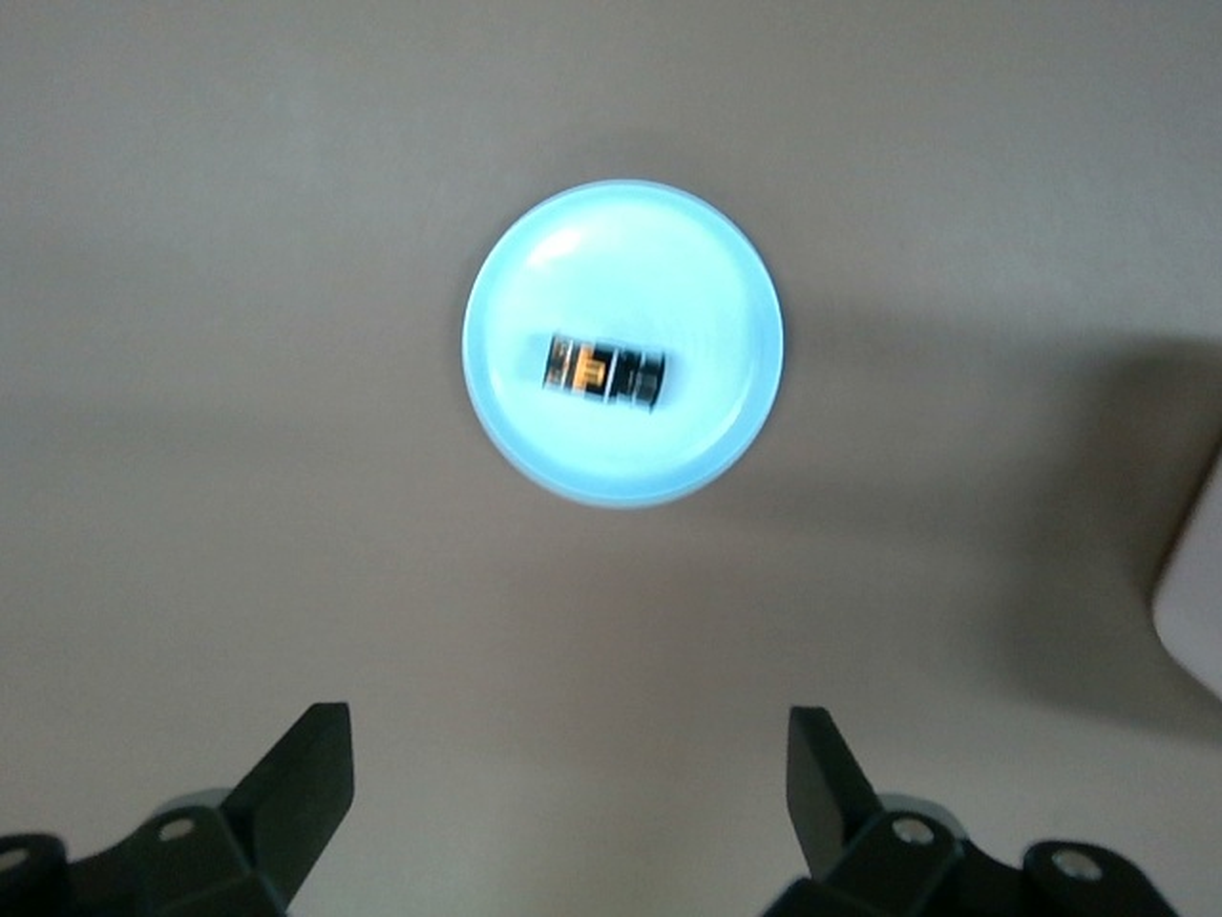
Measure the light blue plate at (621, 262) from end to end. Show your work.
True size ≈ 19.1 cm
Endpoints: (622, 180), (622, 507)
Apparent size = 507 − 180 = 327 px
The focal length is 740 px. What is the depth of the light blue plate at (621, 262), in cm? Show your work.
Depth = focal length × true size ÷ apparent size = 740 × 19.1 ÷ 327 = 43.2 cm
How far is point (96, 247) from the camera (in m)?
0.438
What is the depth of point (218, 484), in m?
0.477
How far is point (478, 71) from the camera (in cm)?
40.7
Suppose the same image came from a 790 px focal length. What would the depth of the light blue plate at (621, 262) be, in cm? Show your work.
Depth = focal length × true size ÷ apparent size = 790 × 19.1 ÷ 327 = 46.1 cm
